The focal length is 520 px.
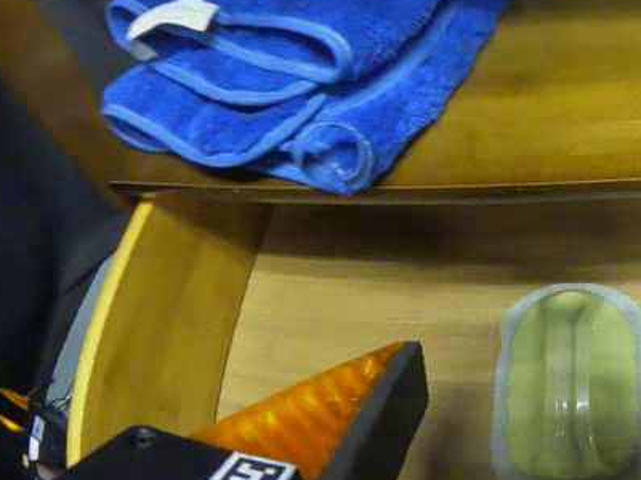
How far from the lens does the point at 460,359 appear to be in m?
0.274

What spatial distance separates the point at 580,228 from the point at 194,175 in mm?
213

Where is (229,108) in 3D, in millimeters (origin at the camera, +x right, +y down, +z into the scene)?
(-41, -60, 215)

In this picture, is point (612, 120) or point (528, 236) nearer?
point (612, 120)

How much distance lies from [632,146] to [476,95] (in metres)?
0.075

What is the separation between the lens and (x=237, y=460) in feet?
0.300

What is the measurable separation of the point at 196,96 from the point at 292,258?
0.165m

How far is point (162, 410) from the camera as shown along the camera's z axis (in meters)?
0.287

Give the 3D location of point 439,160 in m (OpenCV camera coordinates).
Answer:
(0.046, -0.035, 0.195)

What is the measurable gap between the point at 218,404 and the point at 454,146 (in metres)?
0.252

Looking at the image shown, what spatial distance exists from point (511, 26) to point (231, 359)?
11.38 inches

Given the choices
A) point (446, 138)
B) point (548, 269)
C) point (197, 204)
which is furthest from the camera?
point (197, 204)

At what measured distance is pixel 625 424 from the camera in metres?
0.195

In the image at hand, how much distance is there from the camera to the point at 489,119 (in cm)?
19.7

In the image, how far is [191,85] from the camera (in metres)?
0.221

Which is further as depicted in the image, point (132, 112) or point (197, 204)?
point (197, 204)

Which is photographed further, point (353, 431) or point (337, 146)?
point (337, 146)

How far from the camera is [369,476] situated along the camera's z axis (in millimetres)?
107

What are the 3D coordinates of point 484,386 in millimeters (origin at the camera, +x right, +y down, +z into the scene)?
(78, 91, 260)

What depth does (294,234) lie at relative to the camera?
371mm

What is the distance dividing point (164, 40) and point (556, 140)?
194 mm

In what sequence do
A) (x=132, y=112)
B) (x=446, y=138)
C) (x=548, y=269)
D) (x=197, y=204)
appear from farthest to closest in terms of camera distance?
(x=197, y=204) → (x=548, y=269) → (x=132, y=112) → (x=446, y=138)

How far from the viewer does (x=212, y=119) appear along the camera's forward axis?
21.8 centimetres
